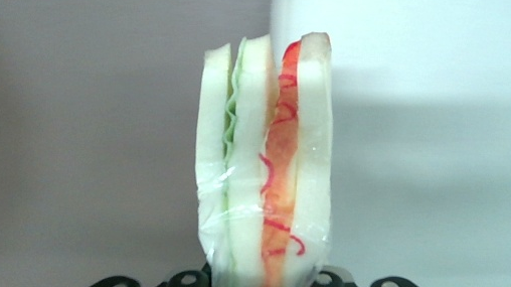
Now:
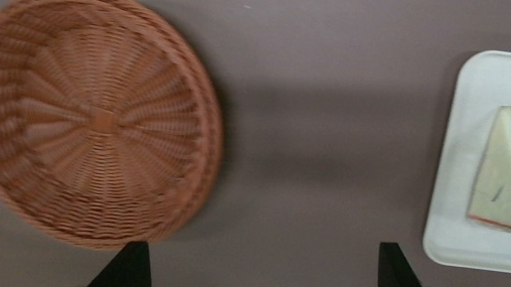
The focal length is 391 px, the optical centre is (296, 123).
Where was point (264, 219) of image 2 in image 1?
[17, 261]
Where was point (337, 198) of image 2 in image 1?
[122, 225]
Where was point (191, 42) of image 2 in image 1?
out of view
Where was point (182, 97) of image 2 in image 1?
out of view
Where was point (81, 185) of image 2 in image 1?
out of view
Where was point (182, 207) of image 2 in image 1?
out of view
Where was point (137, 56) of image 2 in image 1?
out of view
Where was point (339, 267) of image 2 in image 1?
out of view
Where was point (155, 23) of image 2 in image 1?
out of view
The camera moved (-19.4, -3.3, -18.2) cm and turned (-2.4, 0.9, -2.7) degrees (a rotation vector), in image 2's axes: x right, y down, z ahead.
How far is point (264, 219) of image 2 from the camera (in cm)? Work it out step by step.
In image 1: (17, 261)
Lens distortion: small
Without the rotation = (17, 261) rotated by (2.4, -0.9, 2.7) degrees = (6, 231)
Disparity in x = 6 - 264 = -258 px
Pixels from centre = 6 - 296 = -290 px
Depth = (focal length * move right - pixels from centre * move ahead) / disparity = (391 * (-19.4) - (-290) * (-18.2)) / (-258) = (-7585.4 - 5278) / (-258) = -12863.4 / (-258) = 49.9 cm
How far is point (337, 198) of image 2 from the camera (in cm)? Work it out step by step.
In image 1: (122, 225)
Lens distortion: small
Without the rotation = (122, 225) rotated by (2.4, -0.9, 2.7) degrees = (112, 200)
Disparity in x = 112 - 337 = -225 px
Pixels from centre = 112 - 296 = -184 px
Depth = (focal length * move right - pixels from centre * move ahead) / disparity = (391 * (-19.4) - (-184) * (-18.2)) / (-225) = (-7585.4 - 3348.8) / (-225) = -10934.2 / (-225) = 48.6 cm
